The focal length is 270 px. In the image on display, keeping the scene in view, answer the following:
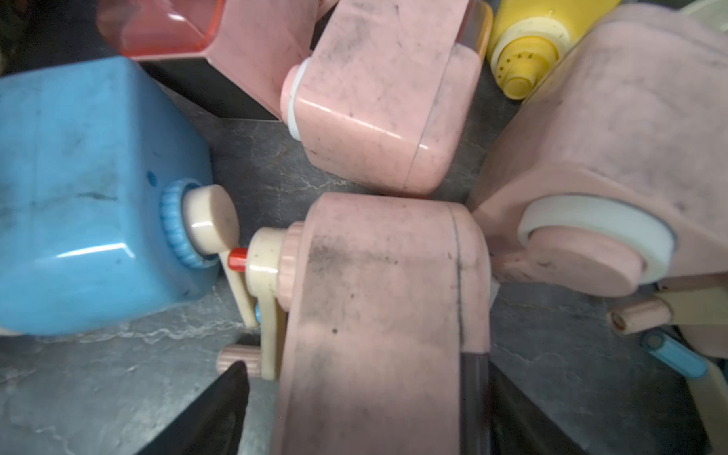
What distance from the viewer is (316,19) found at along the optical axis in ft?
0.48

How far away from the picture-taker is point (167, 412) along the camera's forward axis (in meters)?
0.12

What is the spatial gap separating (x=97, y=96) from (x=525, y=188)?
14.0cm

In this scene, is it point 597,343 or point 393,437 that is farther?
point 597,343

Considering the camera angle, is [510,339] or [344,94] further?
[510,339]

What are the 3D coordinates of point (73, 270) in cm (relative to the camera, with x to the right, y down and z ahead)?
(-8.6, 1.2, 7.9)

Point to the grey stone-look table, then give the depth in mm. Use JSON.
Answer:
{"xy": [75, 408], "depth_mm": 115}

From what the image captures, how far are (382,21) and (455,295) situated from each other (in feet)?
0.32

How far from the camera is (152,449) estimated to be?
0.06m

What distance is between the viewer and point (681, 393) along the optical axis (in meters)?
0.12

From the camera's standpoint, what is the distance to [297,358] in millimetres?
71

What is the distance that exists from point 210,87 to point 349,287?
102 millimetres

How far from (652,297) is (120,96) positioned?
21.4 cm

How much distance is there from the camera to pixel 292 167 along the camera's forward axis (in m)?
0.15

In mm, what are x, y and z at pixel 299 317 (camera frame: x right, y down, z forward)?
(-17, 23, 74)

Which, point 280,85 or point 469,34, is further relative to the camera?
point 280,85

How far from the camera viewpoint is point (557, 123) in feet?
0.24

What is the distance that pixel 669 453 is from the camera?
118 mm
